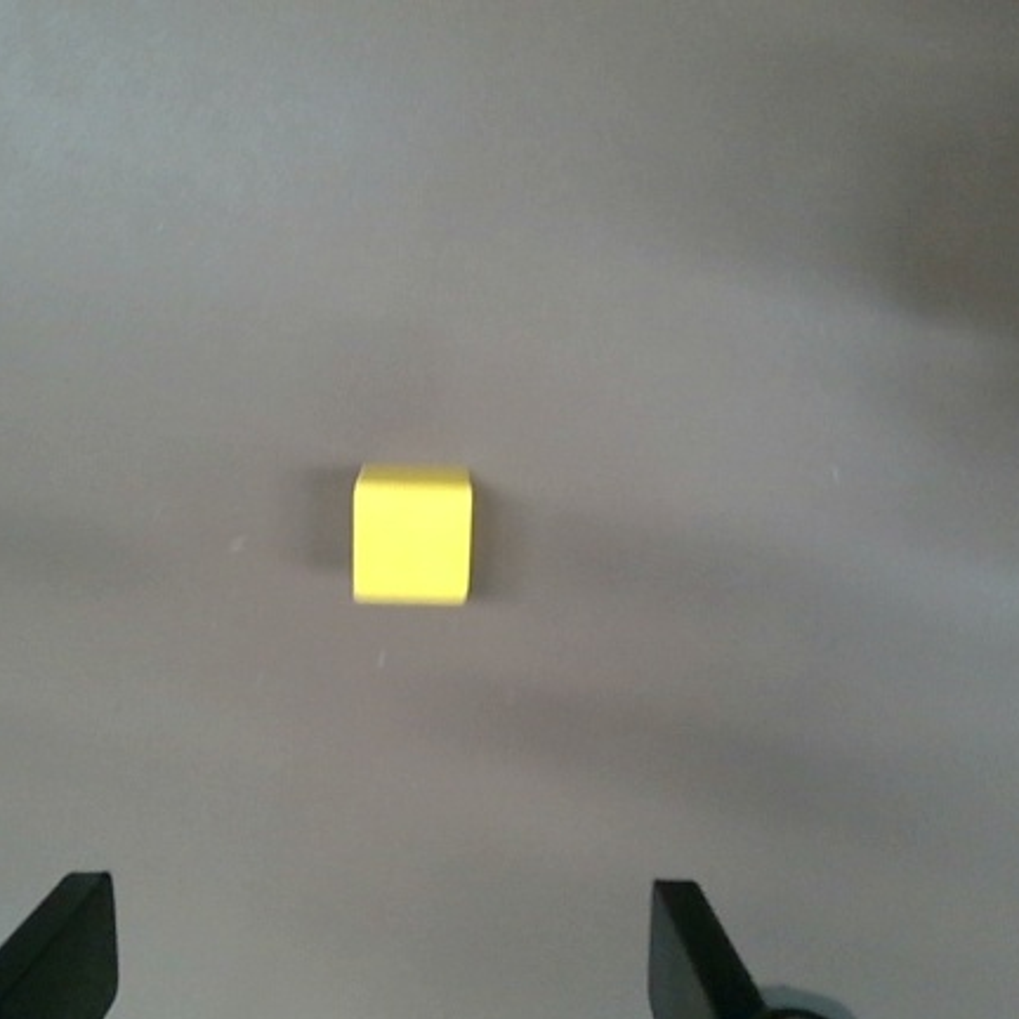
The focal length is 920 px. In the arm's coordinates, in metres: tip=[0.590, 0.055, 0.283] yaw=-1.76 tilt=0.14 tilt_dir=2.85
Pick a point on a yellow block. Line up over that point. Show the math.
Yellow block: at (411, 513)
Where the gripper would land: (428, 572)
Error right in the picture ≈ -0.007 m
Error up in the picture ≈ 0.025 m
Picture right, in the arm's axes = (cos(yaw), sin(yaw)) = (cos(-1.76), sin(-1.76)) = (-0.188, -0.982)
Picture up, in the arm's axes = (-sin(yaw), cos(yaw)) = (0.982, -0.188)
Move = error right × picture right + error up × picture up = -0.007 × (-0.188, -0.982) + 0.025 × (0.982, -0.188) = (0.026, 0.002) m
Goal = tip + move = (0.590, 0.055) + (0.026, 0.002) = (0.616, 0.057) m
Distance to move = √(0.026² + 0.002²) = 0.026 m
Lined up before moving (within 0.02 m)? 0.026 ≥ 0.02, so no
